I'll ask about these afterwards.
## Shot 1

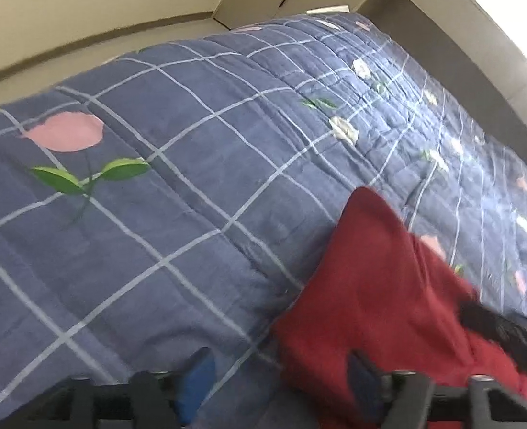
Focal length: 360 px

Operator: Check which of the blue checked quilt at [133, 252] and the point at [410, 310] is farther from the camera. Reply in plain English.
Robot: Farther: the point at [410, 310]
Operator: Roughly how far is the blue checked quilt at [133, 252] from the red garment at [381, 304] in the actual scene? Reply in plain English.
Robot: Approximately 6.3 inches.
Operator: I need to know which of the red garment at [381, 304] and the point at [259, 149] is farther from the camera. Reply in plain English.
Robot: The point at [259, 149], I'd say.
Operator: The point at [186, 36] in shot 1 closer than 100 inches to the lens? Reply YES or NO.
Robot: YES.
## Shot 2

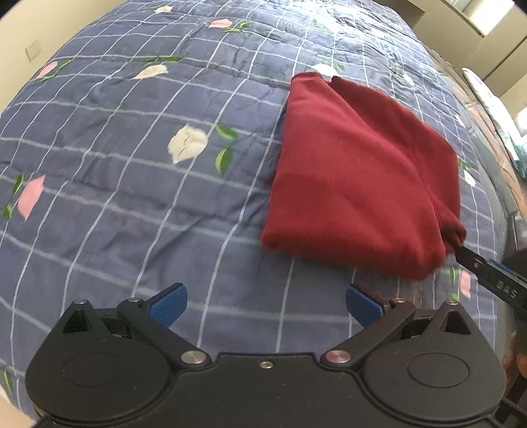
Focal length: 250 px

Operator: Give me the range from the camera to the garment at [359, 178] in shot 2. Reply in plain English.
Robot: Estimated at 8.8 inches.
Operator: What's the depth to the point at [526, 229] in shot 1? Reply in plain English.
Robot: About 25.9 inches.
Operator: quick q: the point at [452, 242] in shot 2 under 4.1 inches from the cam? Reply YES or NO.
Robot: NO.
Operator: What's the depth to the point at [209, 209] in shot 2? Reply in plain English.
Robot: 9.3 inches or so.
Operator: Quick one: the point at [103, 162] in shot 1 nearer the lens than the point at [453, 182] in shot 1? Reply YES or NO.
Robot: YES.
